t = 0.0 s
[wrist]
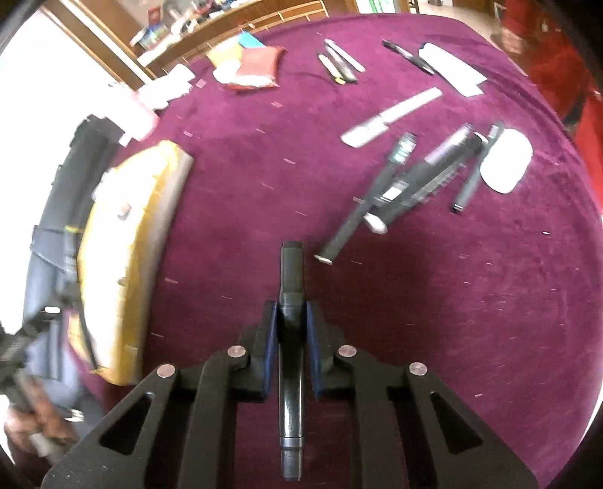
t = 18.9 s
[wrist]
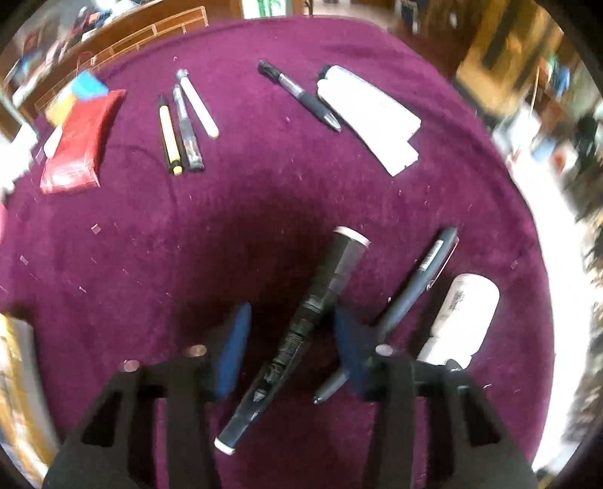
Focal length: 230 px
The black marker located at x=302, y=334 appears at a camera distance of 106mm.
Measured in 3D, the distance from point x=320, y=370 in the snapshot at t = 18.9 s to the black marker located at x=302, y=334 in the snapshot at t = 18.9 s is 27mm.
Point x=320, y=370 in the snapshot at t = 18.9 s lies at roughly 112mm from the camera.
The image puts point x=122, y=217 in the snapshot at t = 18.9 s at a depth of 142mm.
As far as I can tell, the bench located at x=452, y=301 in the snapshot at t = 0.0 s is 125mm from the camera.
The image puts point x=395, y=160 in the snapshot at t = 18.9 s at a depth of 150mm.
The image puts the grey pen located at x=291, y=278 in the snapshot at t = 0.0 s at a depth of 127mm.
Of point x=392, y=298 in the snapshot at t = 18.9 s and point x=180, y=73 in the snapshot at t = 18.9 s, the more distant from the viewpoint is point x=180, y=73 in the snapshot at t = 18.9 s.
